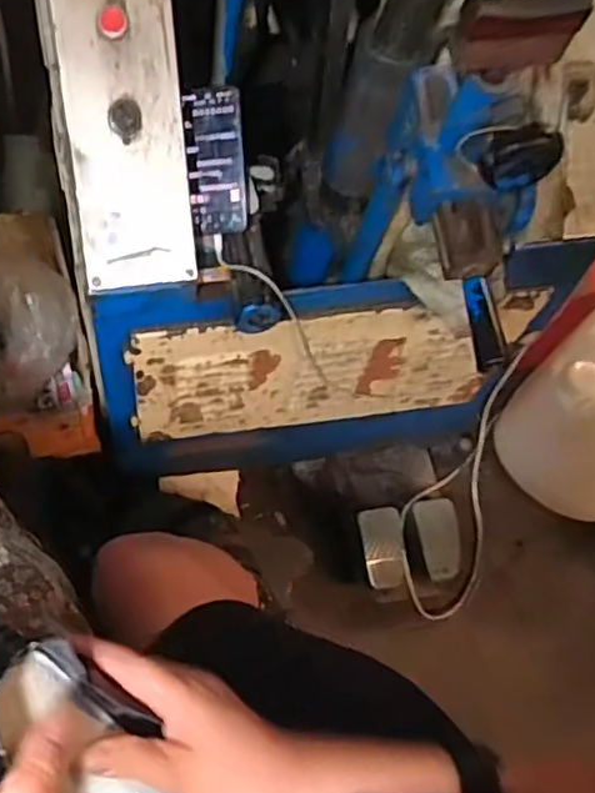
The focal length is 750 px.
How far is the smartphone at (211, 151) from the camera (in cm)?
88.7
